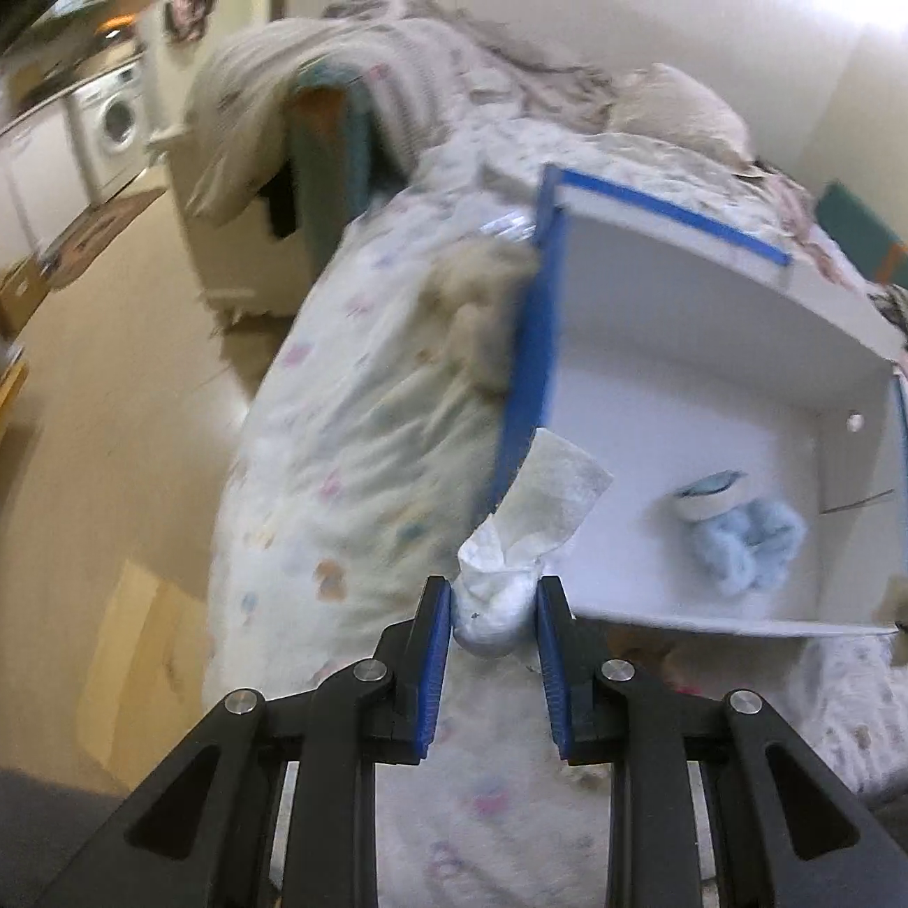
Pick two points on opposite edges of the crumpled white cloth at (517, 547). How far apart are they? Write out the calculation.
Physical size ≈ 6.4 cm
Edge pixels: (464, 645), (574, 446)
Apparent size = √((574 − 464)² + (645 − 446)²) = 227 px
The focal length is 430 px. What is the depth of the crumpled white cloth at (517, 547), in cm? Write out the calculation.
Depth = focal length × physical size ÷ apparent size = 430 × 6.4 ÷ 227 = 12.1 cm
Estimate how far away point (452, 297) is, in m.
0.340
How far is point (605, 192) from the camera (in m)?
0.404
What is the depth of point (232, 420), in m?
0.844
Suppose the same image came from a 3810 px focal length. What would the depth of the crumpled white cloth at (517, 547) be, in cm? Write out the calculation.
Depth = focal length × physical size ÷ apparent size = 3810 × 6.4 ÷ 227 = 107.4 cm
